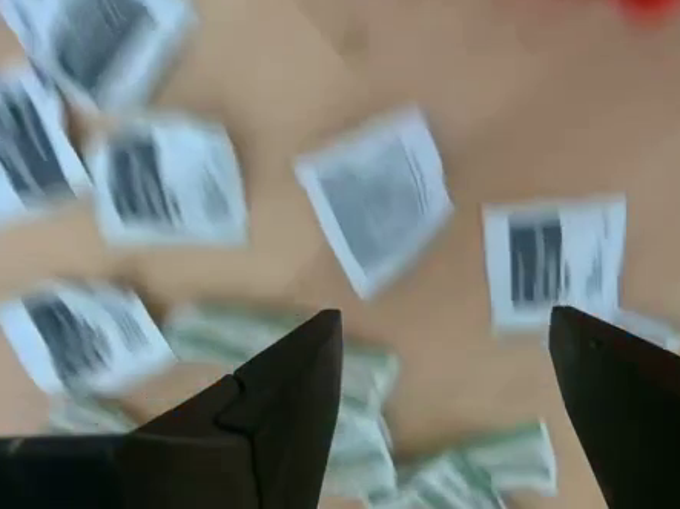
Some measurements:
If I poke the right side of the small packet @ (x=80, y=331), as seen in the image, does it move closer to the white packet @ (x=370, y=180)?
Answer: No.
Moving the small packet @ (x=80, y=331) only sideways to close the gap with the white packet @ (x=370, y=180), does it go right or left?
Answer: Right.
